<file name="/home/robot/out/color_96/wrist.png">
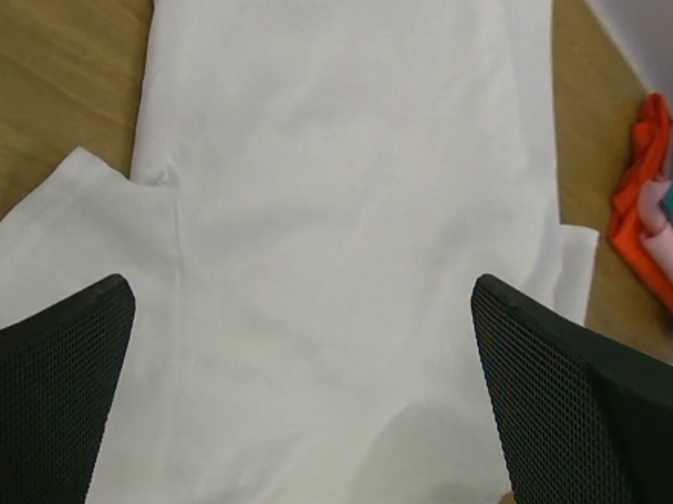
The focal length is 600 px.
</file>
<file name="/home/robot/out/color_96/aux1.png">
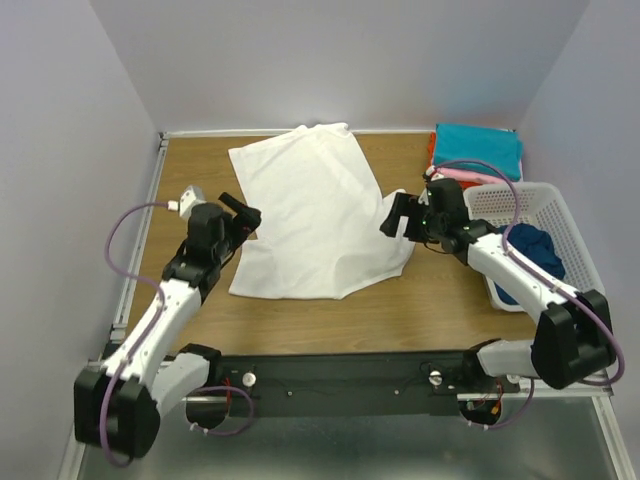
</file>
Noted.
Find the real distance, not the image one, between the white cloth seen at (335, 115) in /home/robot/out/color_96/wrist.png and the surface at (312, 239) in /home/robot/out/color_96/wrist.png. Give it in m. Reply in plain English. Between the white cloth seen at (335, 115) in /home/robot/out/color_96/wrist.png and the surface at (312, 239) in /home/robot/out/color_96/wrist.png, the distance is 0.081m.
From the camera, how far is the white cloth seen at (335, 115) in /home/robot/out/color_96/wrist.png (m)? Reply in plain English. From where the picture was taken, the white cloth seen at (335, 115) in /home/robot/out/color_96/wrist.png is about 0.377m away.
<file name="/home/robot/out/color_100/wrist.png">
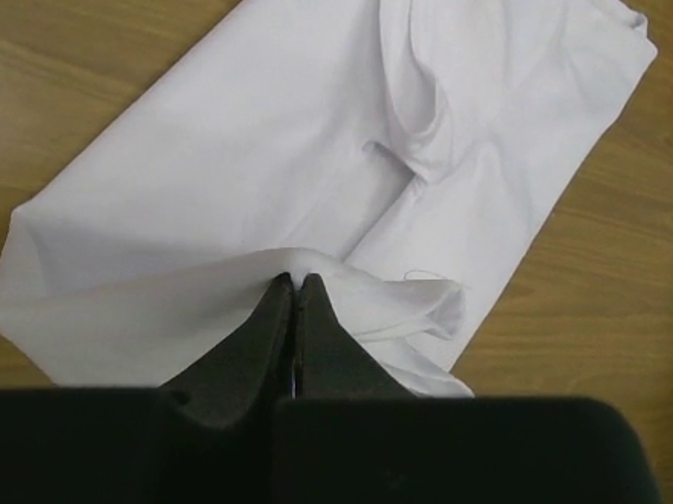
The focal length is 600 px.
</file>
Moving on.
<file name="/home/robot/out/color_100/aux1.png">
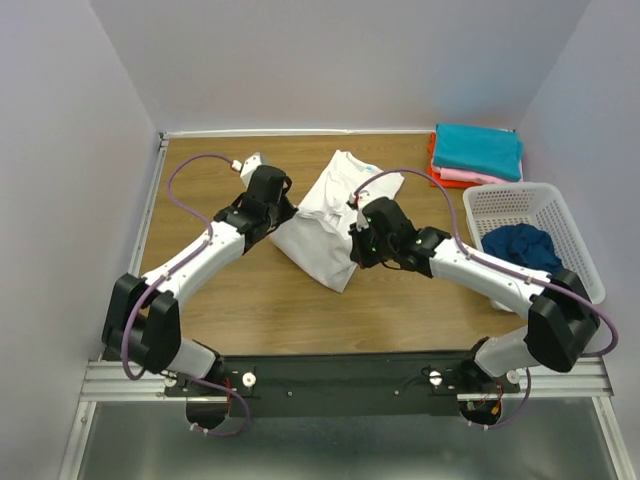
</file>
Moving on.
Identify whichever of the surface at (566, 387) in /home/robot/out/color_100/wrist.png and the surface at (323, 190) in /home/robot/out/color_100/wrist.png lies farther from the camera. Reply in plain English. Measured from the camera, the farther of the surface at (566, 387) in /home/robot/out/color_100/wrist.png and the surface at (323, 190) in /home/robot/out/color_100/wrist.png is the surface at (566, 387) in /home/robot/out/color_100/wrist.png.
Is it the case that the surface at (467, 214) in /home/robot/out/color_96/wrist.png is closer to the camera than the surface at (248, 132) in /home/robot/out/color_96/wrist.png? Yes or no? No.
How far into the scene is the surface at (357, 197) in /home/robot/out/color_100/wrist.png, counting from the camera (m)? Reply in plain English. In camera coordinates, the surface at (357, 197) in /home/robot/out/color_100/wrist.png has a depth of 0.321m.
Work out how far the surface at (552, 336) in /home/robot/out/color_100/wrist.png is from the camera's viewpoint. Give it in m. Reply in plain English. The camera sees the surface at (552, 336) in /home/robot/out/color_100/wrist.png at a depth of 0.423m.
